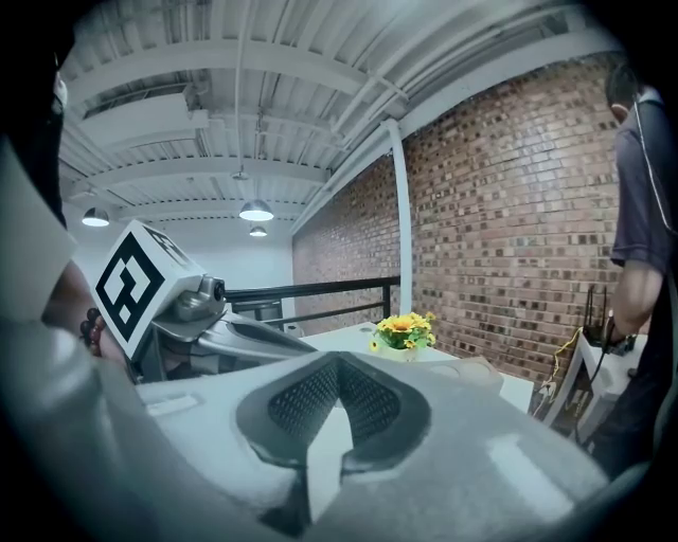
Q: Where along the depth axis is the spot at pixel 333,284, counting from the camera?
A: About 3.8 ft
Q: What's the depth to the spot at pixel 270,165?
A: About 7.5 ft
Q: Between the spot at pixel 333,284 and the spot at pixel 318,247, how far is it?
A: About 8.1 ft
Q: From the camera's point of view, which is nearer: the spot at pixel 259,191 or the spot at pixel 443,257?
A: The spot at pixel 443,257
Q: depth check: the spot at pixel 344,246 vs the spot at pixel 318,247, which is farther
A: The spot at pixel 318,247
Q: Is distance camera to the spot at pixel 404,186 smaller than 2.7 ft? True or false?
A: False
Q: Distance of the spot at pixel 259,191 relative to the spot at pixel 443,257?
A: About 13.1 ft
